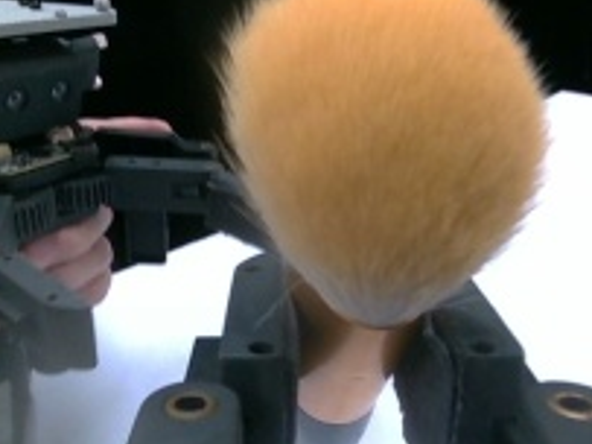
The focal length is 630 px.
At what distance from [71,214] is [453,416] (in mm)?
226

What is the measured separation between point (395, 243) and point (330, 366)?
39 millimetres

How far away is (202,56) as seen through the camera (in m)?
1.042

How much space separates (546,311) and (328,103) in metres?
0.294

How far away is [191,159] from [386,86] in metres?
0.239

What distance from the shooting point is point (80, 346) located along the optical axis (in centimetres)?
18.1

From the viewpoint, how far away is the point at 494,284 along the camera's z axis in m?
0.350

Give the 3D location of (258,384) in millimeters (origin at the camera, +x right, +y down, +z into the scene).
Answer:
(-5, 20, 77)

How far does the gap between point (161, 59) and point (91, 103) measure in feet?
0.437

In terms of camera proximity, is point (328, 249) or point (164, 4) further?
point (164, 4)

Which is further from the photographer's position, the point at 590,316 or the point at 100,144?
the point at 590,316

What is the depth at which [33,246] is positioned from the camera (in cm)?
26.4

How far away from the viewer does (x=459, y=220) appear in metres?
0.061

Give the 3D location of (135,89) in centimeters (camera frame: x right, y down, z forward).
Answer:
(-26.1, -21.4, 103.9)

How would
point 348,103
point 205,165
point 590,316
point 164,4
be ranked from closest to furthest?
point 348,103, point 205,165, point 590,316, point 164,4

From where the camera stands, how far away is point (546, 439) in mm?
65

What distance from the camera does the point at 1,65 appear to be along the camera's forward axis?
24.1 centimetres

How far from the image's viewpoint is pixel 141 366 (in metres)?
0.379

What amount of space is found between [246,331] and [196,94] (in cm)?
101.6

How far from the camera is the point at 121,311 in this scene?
44.9cm

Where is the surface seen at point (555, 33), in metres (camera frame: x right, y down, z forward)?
(0.448, -0.324, 1.122)

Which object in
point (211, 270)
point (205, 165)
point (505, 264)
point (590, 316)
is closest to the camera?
point (205, 165)
